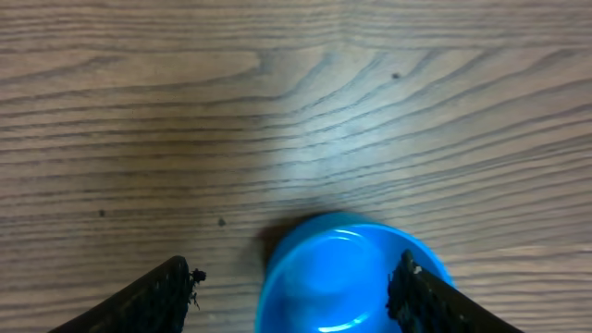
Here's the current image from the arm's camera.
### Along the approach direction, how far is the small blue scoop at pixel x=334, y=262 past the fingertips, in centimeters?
5.5

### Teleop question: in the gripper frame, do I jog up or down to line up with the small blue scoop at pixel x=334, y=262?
down

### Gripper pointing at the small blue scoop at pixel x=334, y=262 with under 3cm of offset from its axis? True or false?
false

